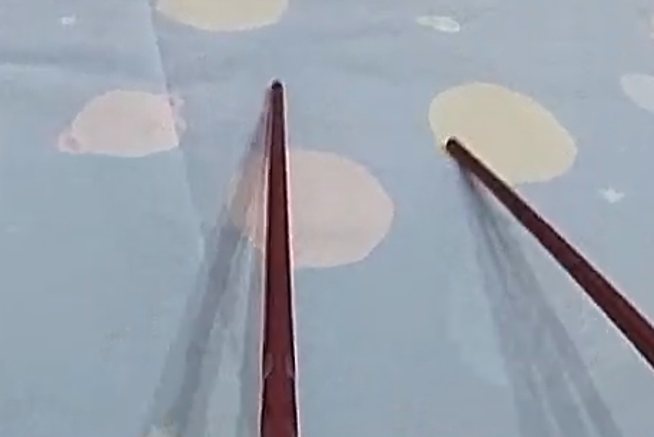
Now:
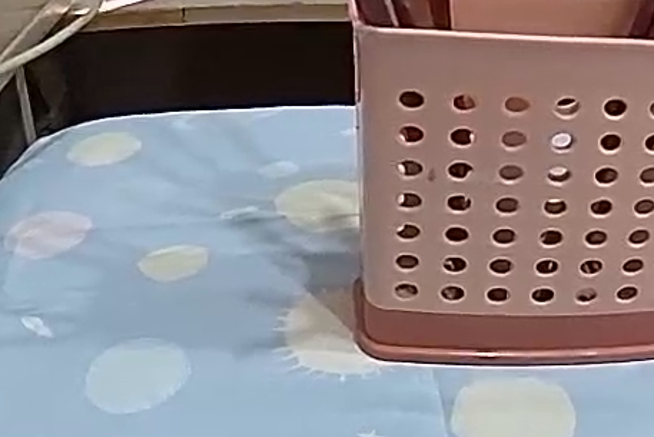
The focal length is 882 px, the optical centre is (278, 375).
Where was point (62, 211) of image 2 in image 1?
out of view
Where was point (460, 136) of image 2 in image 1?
out of view
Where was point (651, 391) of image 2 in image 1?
out of view
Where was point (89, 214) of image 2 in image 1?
out of view
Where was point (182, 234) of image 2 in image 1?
out of view
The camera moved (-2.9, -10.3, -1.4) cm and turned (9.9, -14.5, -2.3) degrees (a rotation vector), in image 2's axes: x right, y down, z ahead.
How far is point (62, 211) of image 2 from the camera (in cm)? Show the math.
Match in image 1: out of view, so can't triangulate
Estimated depth ≈ 48.8 cm
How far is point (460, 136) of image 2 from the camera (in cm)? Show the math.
Match in image 1: out of view, so can't triangulate
Estimated depth ≈ 31.3 cm
